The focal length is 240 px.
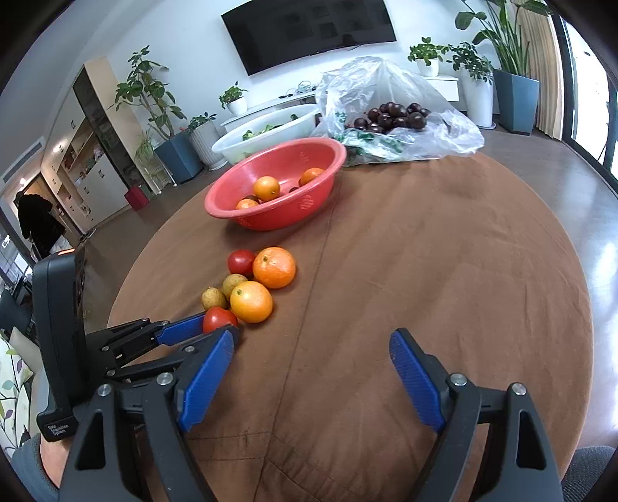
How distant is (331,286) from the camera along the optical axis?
0.208 m

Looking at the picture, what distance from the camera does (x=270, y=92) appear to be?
1752mm

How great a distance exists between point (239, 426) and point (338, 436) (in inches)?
2.99

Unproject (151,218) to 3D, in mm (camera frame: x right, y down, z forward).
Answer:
(-1611, -504, 1976)

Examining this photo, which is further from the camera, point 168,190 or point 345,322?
point 168,190

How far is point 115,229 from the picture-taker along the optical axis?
2.415 meters

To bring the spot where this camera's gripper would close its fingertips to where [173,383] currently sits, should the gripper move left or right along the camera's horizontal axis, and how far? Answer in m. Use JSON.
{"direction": "left", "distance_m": 0.050}

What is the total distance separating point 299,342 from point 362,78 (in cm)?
41.5

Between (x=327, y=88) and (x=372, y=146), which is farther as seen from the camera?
(x=327, y=88)

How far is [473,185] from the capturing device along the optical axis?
24.1 cm

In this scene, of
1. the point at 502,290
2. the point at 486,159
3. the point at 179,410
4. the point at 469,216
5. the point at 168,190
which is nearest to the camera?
the point at 179,410

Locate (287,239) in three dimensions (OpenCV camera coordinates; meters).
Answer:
(-0.026, -0.032, 0.269)

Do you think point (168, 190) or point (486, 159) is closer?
point (486, 159)

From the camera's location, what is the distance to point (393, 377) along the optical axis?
141mm

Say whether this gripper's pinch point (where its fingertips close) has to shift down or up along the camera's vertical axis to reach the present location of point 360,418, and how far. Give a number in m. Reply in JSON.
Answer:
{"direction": "down", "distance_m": 0.061}

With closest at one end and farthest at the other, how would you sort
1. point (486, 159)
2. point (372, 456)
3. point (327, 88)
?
point (372, 456), point (486, 159), point (327, 88)

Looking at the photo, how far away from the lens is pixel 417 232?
0.219 metres

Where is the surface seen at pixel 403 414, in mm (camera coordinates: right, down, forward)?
(60, 94, 123)

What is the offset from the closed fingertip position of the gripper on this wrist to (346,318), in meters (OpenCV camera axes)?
(0.028, 0.004, 0.054)

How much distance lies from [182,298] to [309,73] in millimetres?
2208

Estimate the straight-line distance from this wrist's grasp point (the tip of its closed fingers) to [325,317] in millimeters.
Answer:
62

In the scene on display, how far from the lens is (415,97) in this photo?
31.6cm

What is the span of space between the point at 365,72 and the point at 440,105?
138mm

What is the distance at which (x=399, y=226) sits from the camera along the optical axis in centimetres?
23.1

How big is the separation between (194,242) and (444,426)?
374mm

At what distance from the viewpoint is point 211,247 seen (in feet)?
1.022

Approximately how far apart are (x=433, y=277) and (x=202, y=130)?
236.5 cm
